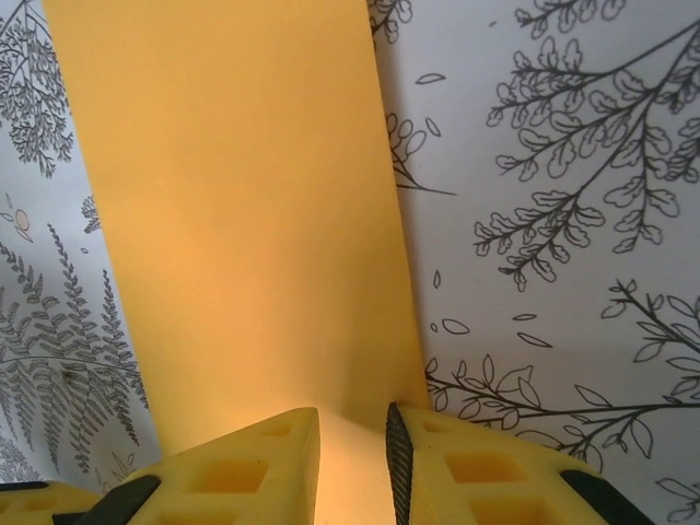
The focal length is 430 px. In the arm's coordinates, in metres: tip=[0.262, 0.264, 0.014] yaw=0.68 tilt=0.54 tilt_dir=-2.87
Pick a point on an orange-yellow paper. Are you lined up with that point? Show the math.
Orange-yellow paper: pixel (230, 117)
Where the gripper would land: (365, 417)
Error right in the picture: about -0.032 m
Error up in the picture: about 0.066 m
Picture right, in the arm's axes = (cos(yaw), sin(yaw)) = (cos(0.68), sin(0.68)) = (0.778, 0.629)
Picture up, in the arm's axes = (-sin(yaw), cos(yaw)) = (-0.629, 0.778)
Move = error right * picture right + error up * picture up = -0.032 * (0.778, 0.629) + 0.066 * (-0.629, 0.778) = (-0.066, 0.031) m
Goal = tip + move = (0.262, 0.264) + (-0.066, 0.031) = (0.196, 0.295) m
Length of the move = sqrt((-0.066)^2 + 0.031^2) = 0.073 m
Lined up (within 0.02 m)? 0.073 >= 0.02, so no
